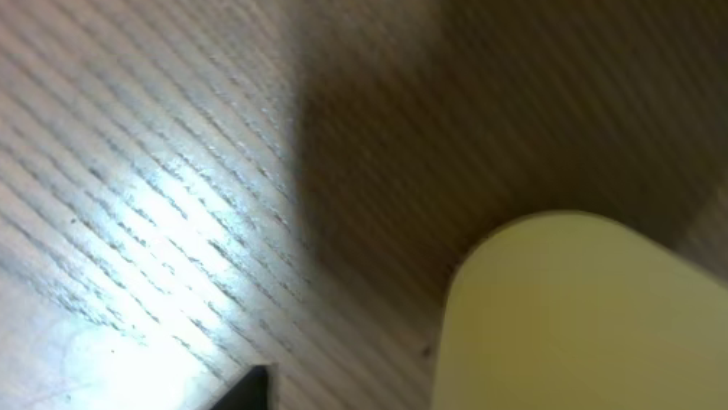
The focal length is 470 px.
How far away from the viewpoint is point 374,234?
0.128 metres

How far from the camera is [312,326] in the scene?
13.4cm

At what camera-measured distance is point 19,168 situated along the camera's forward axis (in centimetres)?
11.4

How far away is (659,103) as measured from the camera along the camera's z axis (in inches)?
4.94

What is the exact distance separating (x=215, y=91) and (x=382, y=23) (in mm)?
43

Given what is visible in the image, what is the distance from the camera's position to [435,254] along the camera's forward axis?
0.431 feet

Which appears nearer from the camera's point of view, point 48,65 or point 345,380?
point 48,65

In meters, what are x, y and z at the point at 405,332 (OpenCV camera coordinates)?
(0.012, 0.038, 0.138)

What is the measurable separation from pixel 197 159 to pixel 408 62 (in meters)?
0.058

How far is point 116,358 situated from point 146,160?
6.0 cm

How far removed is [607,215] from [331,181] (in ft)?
0.256

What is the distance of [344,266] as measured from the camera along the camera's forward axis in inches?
5.10

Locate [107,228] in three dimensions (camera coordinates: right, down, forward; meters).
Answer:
(-0.067, 0.006, 0.120)

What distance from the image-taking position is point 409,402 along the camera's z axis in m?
0.145

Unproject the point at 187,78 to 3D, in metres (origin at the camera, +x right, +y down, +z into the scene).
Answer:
(-0.042, -0.030, 0.112)

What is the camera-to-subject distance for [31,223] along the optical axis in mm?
118

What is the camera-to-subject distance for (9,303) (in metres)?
0.123

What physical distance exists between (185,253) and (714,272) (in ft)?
0.507

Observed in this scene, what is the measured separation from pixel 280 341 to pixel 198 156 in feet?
0.188

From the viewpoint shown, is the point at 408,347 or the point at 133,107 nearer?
the point at 133,107
